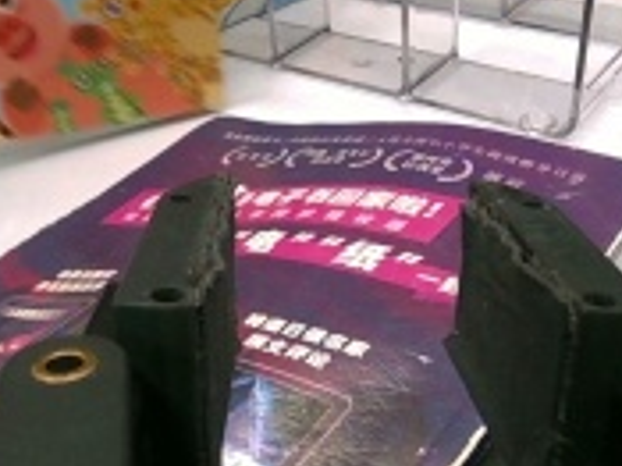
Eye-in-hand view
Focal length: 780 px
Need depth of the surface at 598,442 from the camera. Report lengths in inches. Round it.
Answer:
about 3 in
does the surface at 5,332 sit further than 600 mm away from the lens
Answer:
no
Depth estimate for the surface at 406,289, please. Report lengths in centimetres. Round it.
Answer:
about 19 cm
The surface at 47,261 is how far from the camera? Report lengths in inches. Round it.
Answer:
about 10 in
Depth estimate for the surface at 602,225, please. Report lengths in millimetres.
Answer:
about 207 mm
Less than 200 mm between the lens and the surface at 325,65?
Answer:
no
